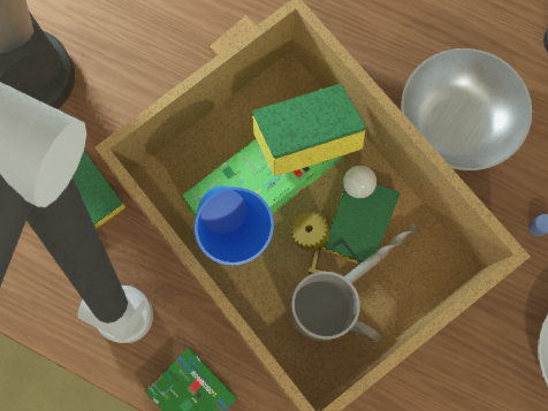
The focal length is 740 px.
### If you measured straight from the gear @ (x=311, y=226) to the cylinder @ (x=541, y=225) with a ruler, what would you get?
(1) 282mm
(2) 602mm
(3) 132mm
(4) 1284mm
(1)

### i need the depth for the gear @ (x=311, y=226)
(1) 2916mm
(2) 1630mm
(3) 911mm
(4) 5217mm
(3)

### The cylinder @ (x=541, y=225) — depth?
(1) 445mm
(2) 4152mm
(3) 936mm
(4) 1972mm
(3)

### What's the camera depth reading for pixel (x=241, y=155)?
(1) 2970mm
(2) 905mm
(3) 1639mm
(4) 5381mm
(2)

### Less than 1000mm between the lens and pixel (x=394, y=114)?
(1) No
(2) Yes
(2)

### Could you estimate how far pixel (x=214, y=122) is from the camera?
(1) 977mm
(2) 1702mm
(1)

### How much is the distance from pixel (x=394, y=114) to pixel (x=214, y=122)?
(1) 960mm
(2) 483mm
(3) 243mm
(3)

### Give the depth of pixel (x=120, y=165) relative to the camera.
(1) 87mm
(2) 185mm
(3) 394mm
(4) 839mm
(4)

